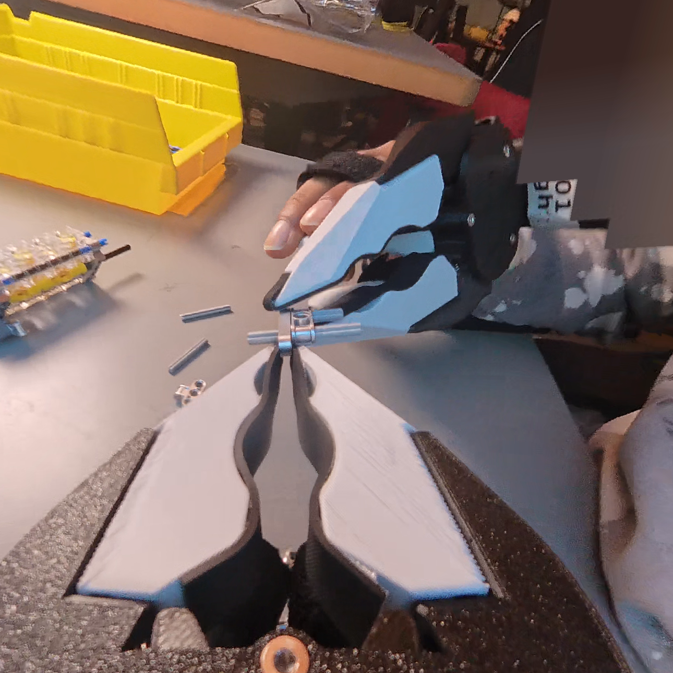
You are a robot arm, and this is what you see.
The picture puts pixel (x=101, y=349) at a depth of 0.26 metres.
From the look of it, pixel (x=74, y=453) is 0.19 metres from the camera.
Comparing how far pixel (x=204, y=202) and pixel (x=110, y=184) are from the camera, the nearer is pixel (x=110, y=184).
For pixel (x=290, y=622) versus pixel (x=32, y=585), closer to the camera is pixel (x=32, y=585).
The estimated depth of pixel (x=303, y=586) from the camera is 0.17 metres.
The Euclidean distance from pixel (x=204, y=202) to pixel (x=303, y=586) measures 0.41 metres.
